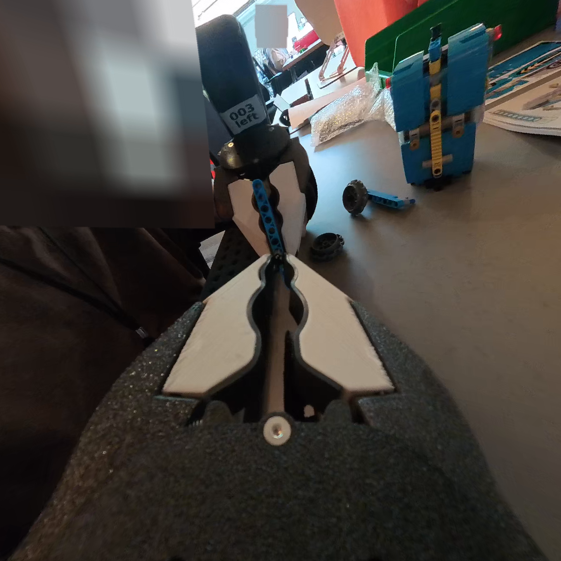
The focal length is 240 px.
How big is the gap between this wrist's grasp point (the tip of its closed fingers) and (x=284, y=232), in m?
0.038

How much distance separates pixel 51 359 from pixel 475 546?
31.6 centimetres

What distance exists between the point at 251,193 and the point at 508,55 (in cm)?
53.0

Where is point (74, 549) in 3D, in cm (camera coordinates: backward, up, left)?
(-3.7, -4.2, 3.3)

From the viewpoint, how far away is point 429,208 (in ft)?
0.799

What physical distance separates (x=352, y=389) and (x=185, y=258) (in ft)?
1.443

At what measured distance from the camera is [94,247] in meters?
0.289

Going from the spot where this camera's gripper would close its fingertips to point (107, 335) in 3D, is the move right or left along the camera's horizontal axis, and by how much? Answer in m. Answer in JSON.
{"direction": "left", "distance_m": 0.205}

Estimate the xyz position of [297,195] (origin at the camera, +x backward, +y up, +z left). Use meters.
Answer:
(-0.195, 0.070, -0.014)

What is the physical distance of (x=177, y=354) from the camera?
0.240ft

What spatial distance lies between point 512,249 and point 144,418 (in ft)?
0.804

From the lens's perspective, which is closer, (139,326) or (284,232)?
(284,232)

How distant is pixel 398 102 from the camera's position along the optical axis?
0.694 feet

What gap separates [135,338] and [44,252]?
0.134m

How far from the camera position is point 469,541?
0.124 feet

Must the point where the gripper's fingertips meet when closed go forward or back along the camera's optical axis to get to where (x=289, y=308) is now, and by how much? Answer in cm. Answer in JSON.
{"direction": "back", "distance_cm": 4.2}

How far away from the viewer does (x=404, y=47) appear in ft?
1.296

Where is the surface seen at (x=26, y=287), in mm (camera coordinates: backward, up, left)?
(-227, -7, 244)

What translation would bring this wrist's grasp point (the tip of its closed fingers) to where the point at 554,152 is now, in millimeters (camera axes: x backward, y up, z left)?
(-65, 104, -254)

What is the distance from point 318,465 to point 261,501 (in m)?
0.012

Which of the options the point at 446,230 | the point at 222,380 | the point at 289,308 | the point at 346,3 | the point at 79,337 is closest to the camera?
the point at 222,380

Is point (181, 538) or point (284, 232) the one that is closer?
point (181, 538)

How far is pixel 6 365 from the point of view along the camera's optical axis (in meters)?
0.199

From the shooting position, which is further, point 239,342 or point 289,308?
point 289,308

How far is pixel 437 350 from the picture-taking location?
0.155 metres

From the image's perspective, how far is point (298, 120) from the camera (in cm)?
67.4

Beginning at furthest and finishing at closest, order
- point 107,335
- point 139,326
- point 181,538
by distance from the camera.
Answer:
point 139,326, point 107,335, point 181,538
